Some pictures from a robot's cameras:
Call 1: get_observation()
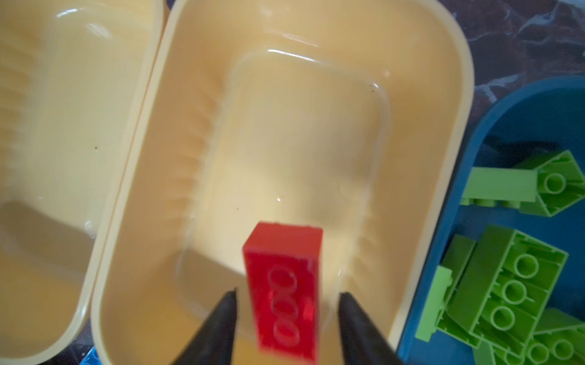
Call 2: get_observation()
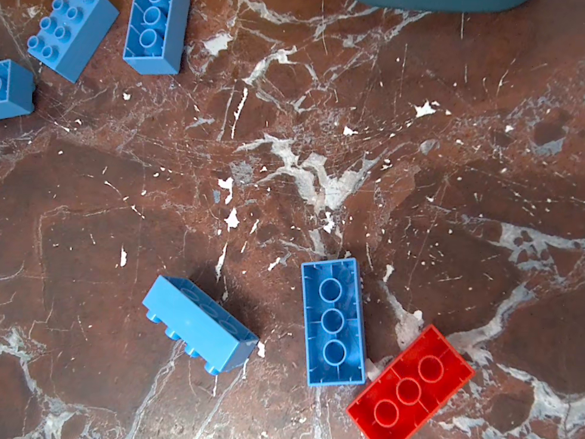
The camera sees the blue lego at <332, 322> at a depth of 9.0 inches.
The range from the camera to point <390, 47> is 10.5 inches.
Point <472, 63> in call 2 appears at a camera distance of 9.8 inches.
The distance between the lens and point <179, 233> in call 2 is 11.2 inches.
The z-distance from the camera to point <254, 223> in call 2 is 10.7 inches.
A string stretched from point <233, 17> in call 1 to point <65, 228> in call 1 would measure 8.6 inches.
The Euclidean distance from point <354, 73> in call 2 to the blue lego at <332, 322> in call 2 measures 6.0 inches.
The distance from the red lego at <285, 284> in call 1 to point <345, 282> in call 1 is 3.9 inches.
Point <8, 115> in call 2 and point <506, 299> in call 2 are 14.9 inches apart.
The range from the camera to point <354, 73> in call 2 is 10.7 inches.
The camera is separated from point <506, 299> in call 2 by 8.5 inches.
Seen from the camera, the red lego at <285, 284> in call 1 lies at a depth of 3.3 inches.
